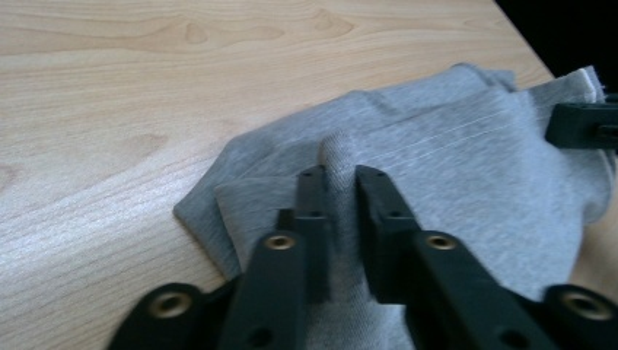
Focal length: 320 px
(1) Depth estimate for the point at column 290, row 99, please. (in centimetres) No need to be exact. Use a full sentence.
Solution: The depth of the point at column 290, row 99 is 18 centimetres.
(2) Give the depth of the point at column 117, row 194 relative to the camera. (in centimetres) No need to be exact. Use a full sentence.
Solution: Relative to the camera, the point at column 117, row 194 sits at a depth of 12 centimetres.
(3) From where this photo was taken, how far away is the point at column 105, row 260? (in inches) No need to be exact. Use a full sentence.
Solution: The point at column 105, row 260 is at a depth of 4 inches.
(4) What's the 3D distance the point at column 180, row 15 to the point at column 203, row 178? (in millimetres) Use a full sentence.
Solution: As the crow flies, the point at column 180, row 15 to the point at column 203, row 178 is 100 millimetres.
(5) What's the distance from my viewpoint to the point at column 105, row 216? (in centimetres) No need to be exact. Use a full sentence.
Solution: The point at column 105, row 216 is at a depth of 12 centimetres.
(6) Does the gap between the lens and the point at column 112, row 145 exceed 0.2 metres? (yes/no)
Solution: No
